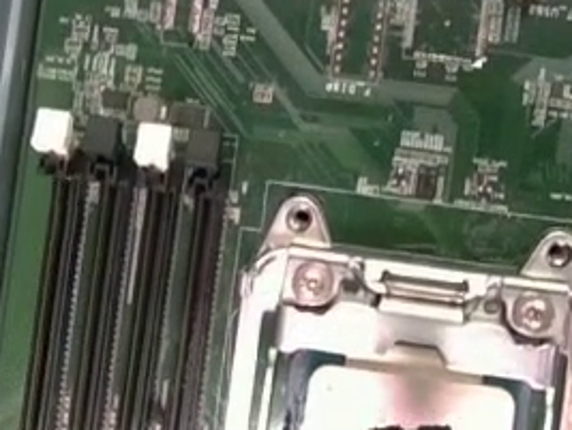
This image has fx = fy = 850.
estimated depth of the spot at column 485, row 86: 7.1 in
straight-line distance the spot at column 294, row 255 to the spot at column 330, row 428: 1.4 in
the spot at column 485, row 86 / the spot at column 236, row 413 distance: 3.5 in
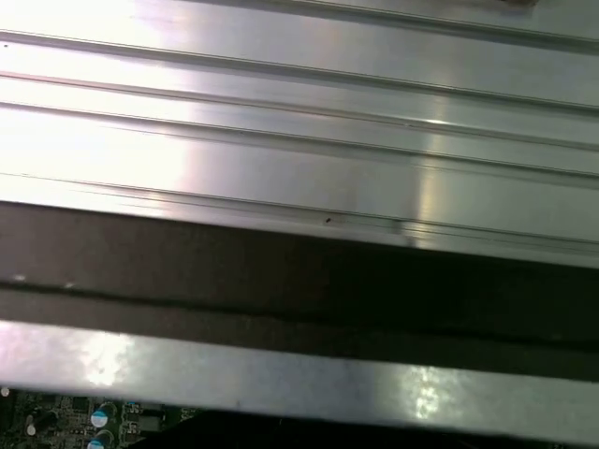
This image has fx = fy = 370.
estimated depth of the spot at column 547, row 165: 8.5 in
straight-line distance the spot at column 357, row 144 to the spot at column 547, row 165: 4.5 in
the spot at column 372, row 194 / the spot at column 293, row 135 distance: 2.2 in
